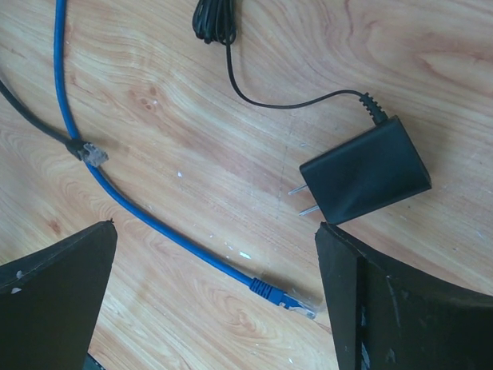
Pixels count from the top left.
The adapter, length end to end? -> Somewhere around 2 inches.
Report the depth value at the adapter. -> Looks like 6 inches.
